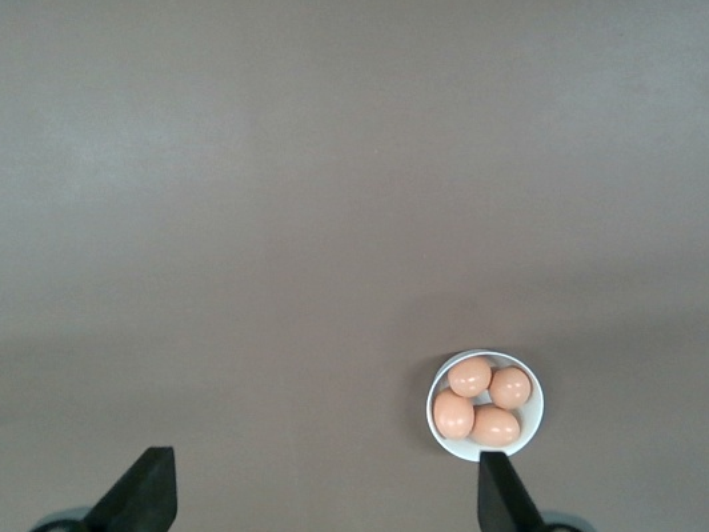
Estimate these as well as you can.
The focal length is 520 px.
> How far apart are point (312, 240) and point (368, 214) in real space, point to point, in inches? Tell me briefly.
Looks like 2.5 in.
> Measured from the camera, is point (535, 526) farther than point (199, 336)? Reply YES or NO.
NO
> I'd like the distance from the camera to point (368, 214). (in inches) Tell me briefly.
Around 21.0 in.
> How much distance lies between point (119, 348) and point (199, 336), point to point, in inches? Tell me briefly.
Somewhere around 3.5 in.
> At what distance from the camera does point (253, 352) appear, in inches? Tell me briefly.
Approximately 22.0 in.
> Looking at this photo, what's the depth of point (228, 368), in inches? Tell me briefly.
Approximately 22.2 in.
